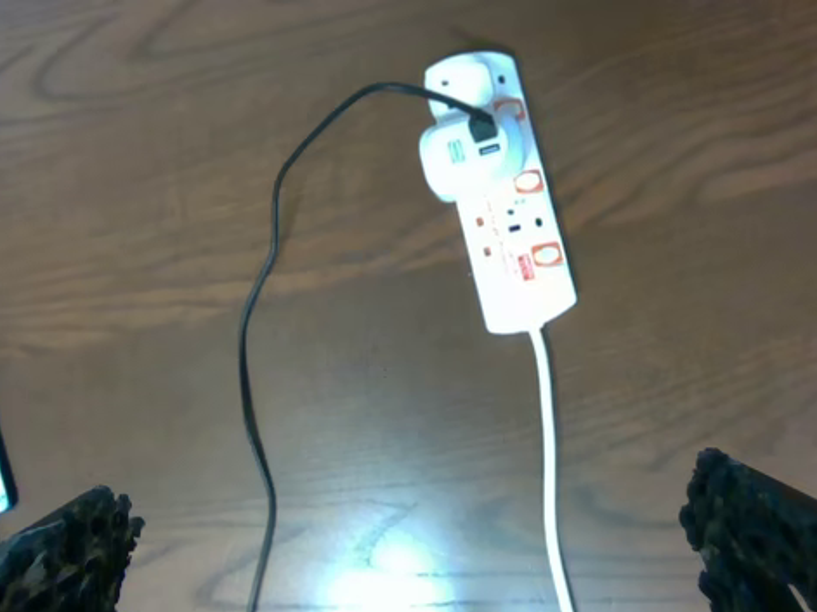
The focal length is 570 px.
### Please estimate how far the charger seen at x=474, y=158 lies ahead of the gripper tips along its pointing axis. I need it in metres. Just the number.
0.311

### Which side of the fingers is the socket seen at x=503, y=198 on, and how far over? I need it in metres.
0.082 right

### Along the tool's pointing axis, how far past the tip is the socket seen at x=503, y=198? I need it in metres. Just the number.
0.326

